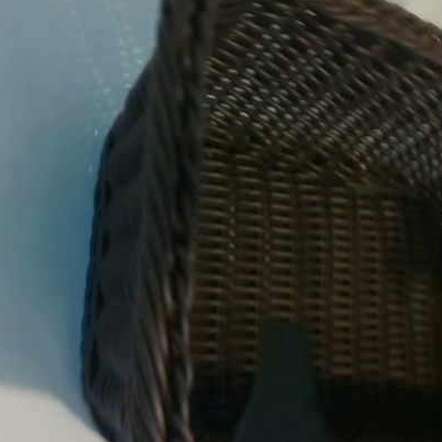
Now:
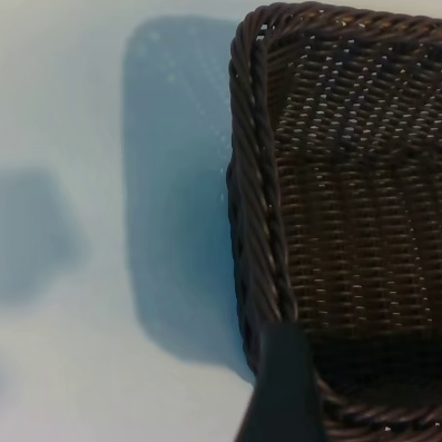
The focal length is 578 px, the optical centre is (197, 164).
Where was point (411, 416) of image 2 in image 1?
out of view
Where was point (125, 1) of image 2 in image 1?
out of view
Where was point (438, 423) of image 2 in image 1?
out of view
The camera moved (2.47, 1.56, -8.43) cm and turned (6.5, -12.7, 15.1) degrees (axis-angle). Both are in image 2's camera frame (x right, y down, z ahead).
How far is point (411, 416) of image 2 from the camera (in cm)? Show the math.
In image 1: out of view, so can't triangulate
Depth by eye ~ 15.9 cm
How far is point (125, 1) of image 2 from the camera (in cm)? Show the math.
In image 1: out of view, so can't triangulate
Depth by eye ~ 27.1 cm
